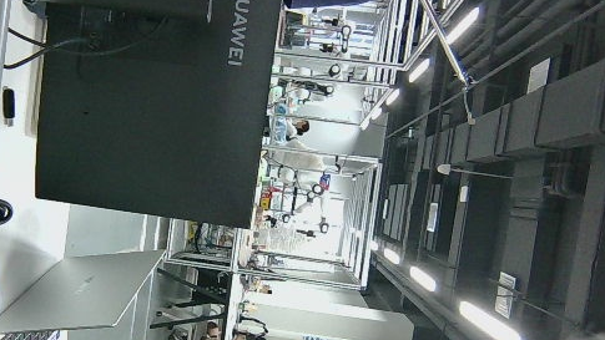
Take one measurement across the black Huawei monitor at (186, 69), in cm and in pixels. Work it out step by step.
Physical span ≈ 31.4 cm
Edges: (44, 50), (269, 81)
Apparent span = √((269 - 44)² + (81 - 50)²) = 227 px
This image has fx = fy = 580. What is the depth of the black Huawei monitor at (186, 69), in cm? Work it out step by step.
Distance from the camera = focal length · physical span / apparent span = 580 · 31.4 / 227 = 80.2 cm
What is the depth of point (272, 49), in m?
0.774
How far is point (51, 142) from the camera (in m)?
0.832
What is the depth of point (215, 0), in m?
0.763
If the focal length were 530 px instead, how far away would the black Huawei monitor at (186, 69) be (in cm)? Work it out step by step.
Distance from the camera = focal length · physical span / apparent span = 530 · 31.4 / 227 = 73.3 cm
